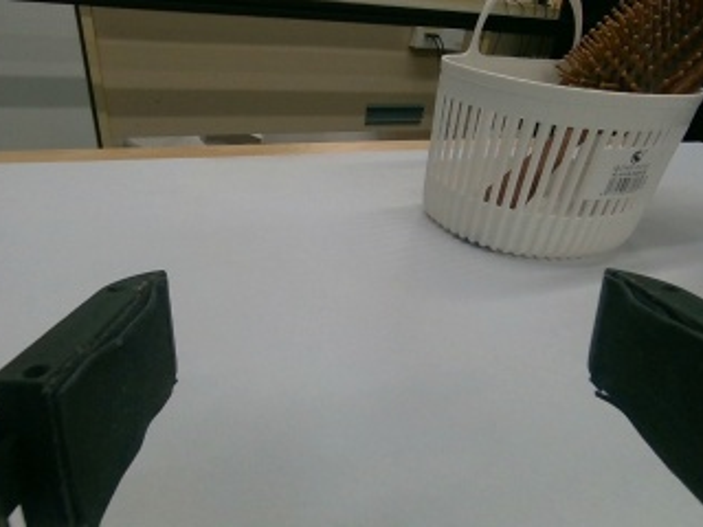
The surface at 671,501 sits 161 mm from the camera.
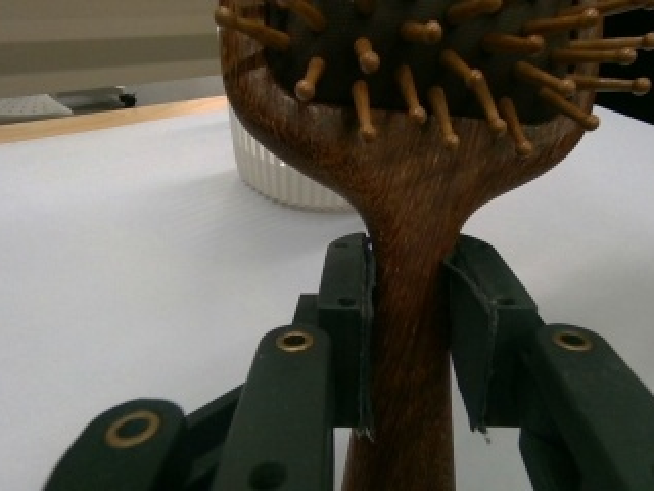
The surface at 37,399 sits 183 mm from the camera.
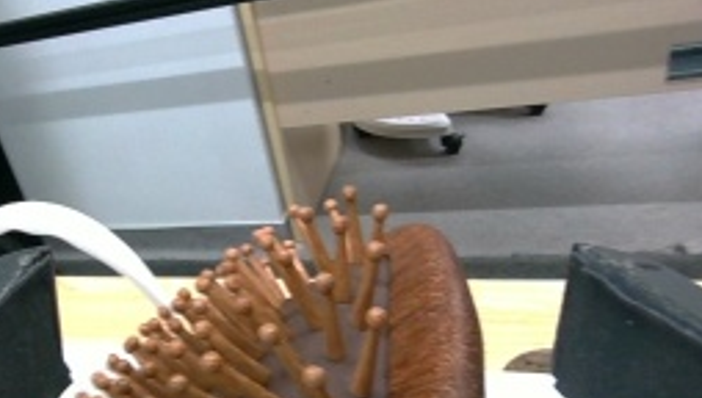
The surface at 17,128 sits 1457 mm from the camera.
